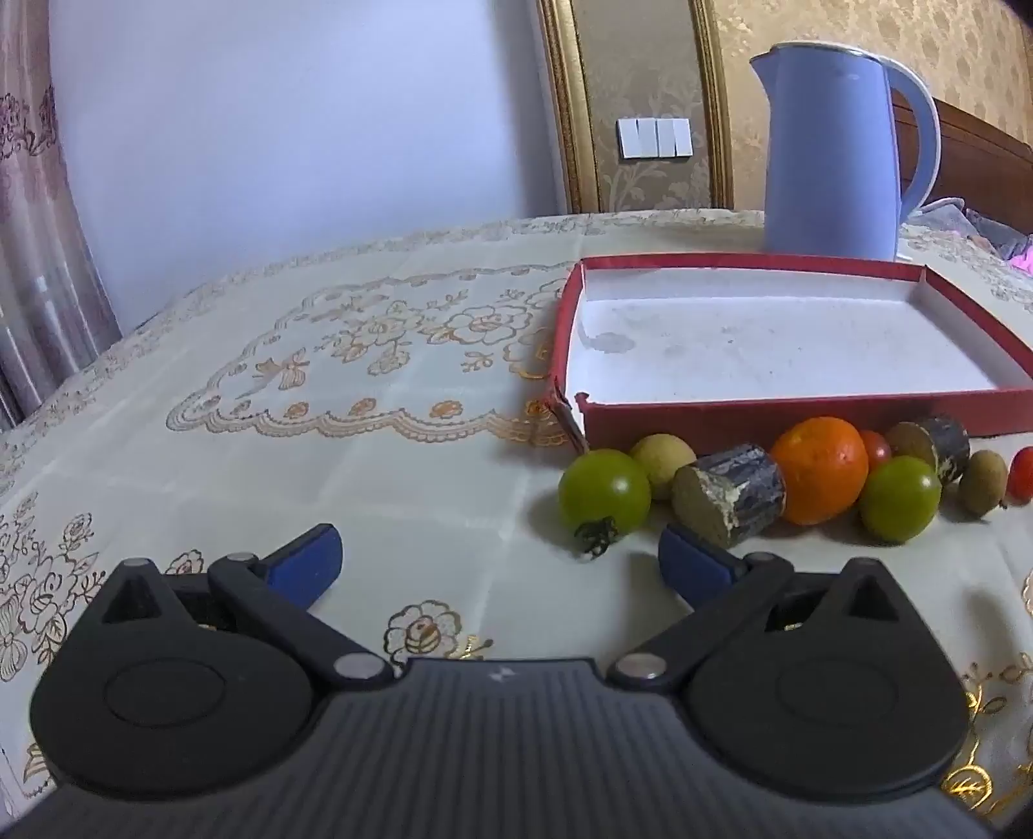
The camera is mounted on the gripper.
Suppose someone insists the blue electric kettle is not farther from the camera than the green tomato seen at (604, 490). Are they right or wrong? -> Wrong.
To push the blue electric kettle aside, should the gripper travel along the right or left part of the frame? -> Right.
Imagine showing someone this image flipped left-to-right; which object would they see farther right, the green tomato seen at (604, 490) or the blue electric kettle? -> The green tomato.
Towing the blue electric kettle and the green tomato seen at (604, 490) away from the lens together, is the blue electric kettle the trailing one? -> No.
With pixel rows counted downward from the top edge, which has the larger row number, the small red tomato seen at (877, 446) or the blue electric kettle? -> The small red tomato.
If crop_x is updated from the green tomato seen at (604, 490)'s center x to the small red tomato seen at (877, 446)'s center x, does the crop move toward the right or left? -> Right.
